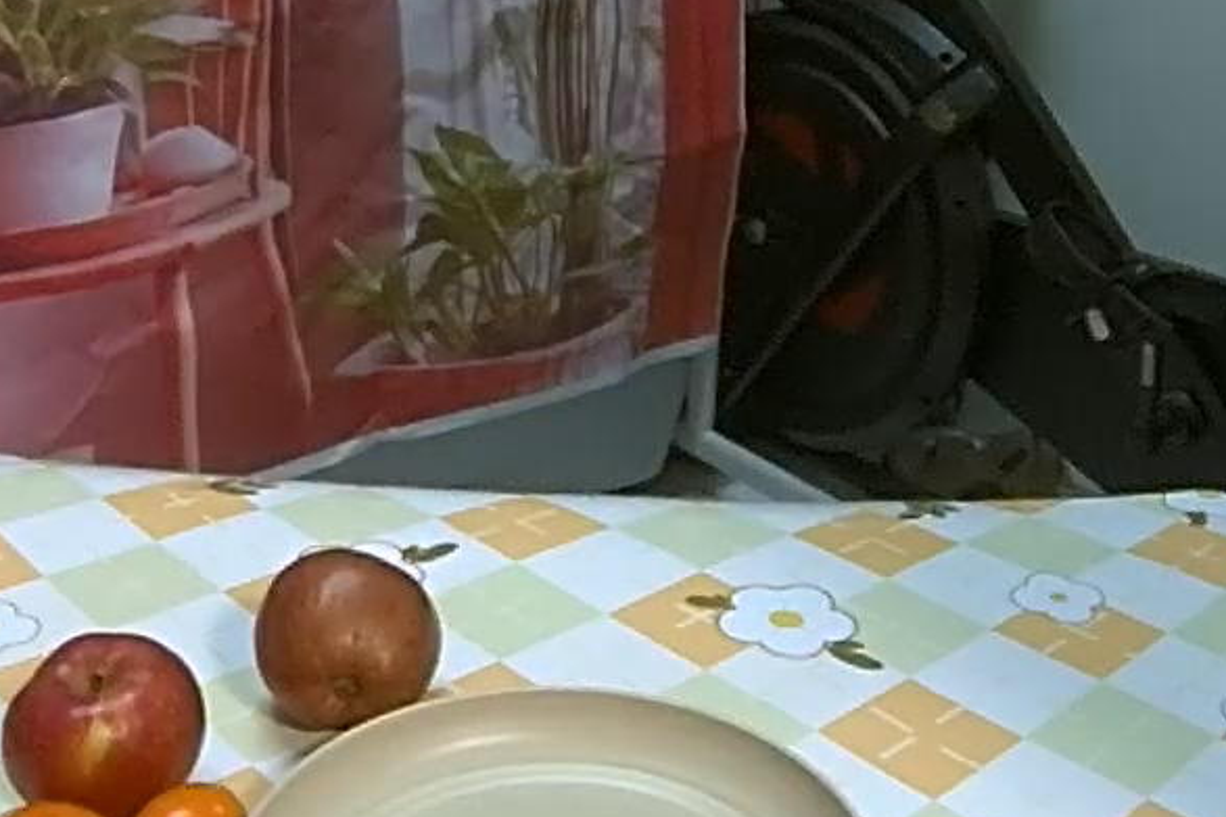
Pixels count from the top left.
If the image were flipped so that left becomes right, which side of the red apple would the brownish-red fruit at 343,638 be on, right or left?

Left.

If a robot asked for the leftmost of the brownish-red fruit at 343,638 and the red apple picked the brownish-red fruit at 343,638, did it make a mistake?

Yes.

